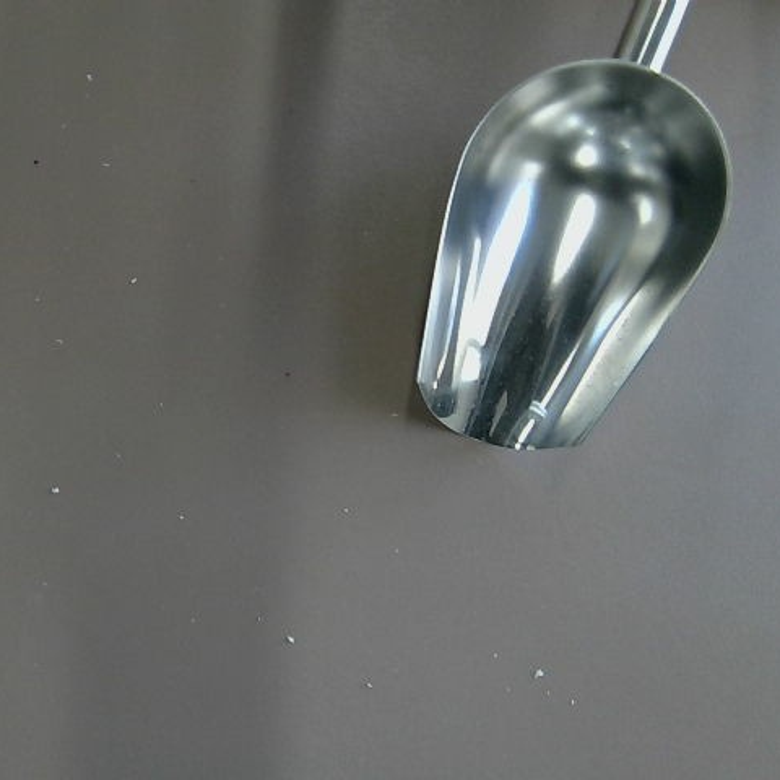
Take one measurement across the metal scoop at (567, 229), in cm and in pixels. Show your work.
Physical size ≈ 14.6 cm
Endpoints: (441, 419), (668, 79)
Size in the image = √((668 - 441)² + (419 - 79)²) = 409 px
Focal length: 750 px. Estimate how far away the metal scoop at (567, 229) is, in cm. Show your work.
Distance from the camera = focal length · physical size / size in the image = 750 · 14.6 / 409 = 26.8 cm
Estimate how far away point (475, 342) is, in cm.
29.3
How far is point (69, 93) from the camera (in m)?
0.327
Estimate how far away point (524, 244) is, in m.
0.289
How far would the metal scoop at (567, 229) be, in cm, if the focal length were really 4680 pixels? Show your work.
Distance from the camera = focal length · physical size / size in the image = 4680 · 14.6 / 409 = 167.1 cm
